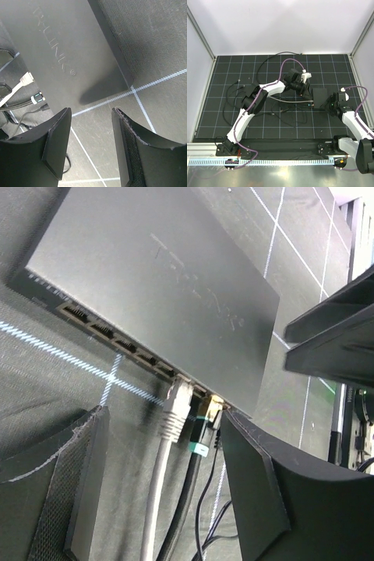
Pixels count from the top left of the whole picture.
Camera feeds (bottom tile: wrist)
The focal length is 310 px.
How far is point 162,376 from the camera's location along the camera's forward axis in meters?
0.184

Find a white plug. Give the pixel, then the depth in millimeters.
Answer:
(174,409), 168 millimeters

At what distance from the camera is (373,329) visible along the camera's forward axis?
175 millimetres

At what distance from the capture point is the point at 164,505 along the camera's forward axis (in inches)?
7.04

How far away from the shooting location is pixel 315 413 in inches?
13.04

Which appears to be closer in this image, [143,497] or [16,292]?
[16,292]

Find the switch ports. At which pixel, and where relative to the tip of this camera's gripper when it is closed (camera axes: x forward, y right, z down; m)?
(117, 343), offset (0.002, -0.024, -0.034)

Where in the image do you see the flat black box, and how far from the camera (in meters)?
(156,273), 0.153 meters

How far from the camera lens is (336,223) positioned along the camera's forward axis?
0.410 meters

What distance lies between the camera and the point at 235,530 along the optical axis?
22.3 cm

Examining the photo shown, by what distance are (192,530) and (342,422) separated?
257 mm

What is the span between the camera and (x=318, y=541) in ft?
0.203

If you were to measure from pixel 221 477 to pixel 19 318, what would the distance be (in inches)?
6.40

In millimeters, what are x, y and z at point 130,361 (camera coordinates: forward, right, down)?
(169, -31, -7)

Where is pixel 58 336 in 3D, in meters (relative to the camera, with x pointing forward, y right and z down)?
(0.141, -0.061, -0.018)

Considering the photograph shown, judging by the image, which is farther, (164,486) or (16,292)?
(164,486)

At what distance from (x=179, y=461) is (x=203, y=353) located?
0.070 meters

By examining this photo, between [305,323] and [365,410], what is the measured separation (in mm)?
215

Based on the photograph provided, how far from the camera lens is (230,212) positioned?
244mm

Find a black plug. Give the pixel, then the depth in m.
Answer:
(201,438), 0.182 m

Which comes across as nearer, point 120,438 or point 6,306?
point 6,306
